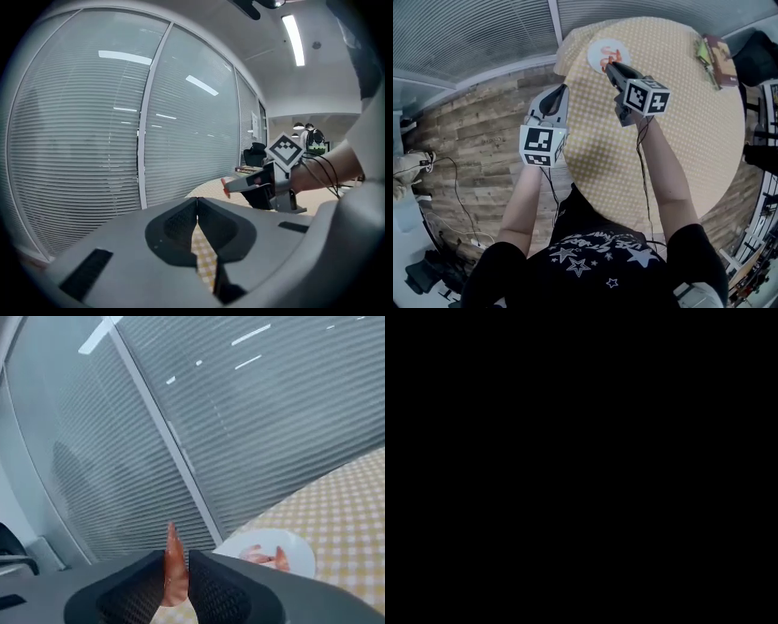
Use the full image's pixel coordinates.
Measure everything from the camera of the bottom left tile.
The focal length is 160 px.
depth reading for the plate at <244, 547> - 244 mm
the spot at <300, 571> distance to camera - 161 mm
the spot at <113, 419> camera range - 577 mm
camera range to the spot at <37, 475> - 901 mm
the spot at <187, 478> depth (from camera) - 551 mm
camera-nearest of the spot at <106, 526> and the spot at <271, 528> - the spot at <271, 528>
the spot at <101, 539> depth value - 866 mm
